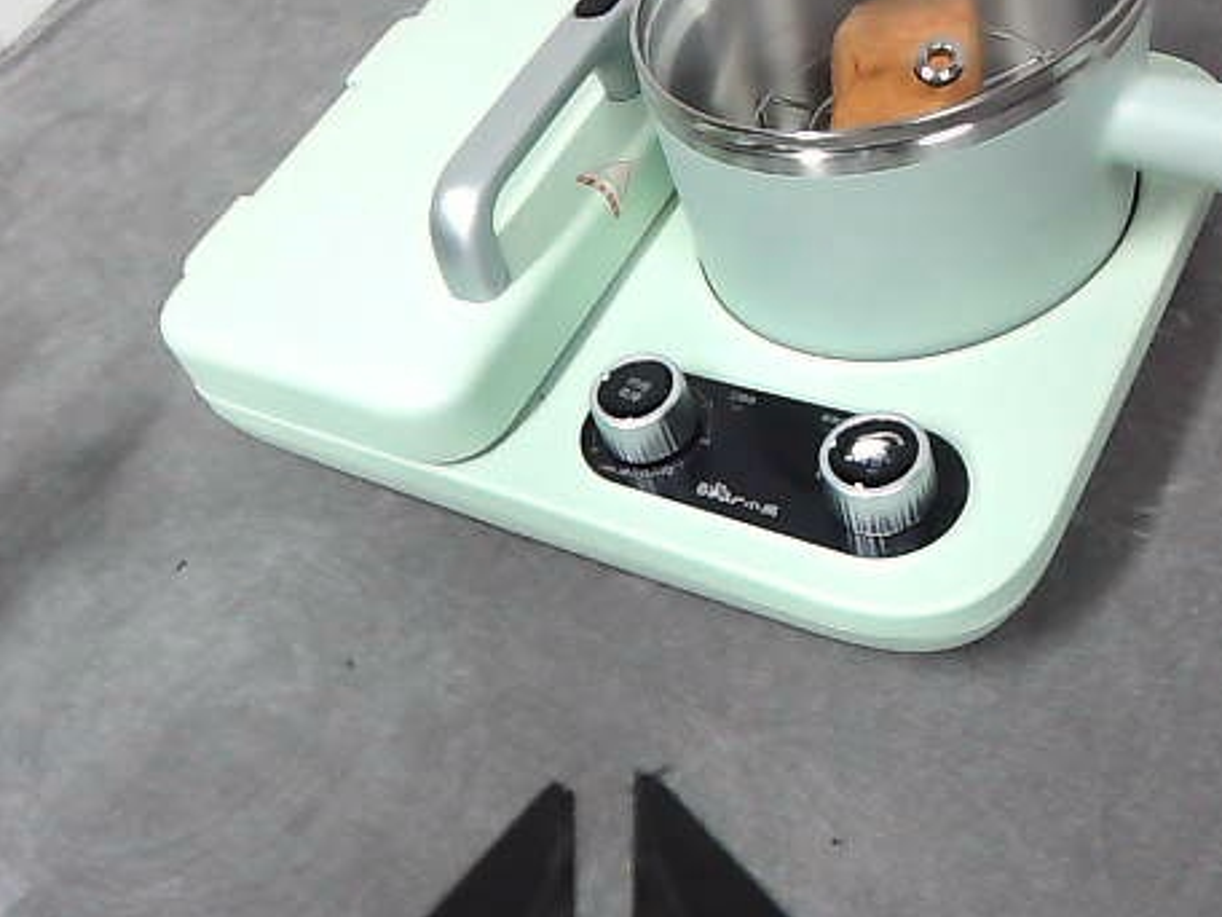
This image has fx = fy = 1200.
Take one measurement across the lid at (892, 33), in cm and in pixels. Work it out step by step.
Physical span ≈ 14.4 cm
Endpoints: (633, 33), (1129, 33)
Apparent span = 1129 - 633 = 496 px
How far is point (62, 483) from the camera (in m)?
0.580
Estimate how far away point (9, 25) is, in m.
1.451
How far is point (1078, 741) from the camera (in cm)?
36.7
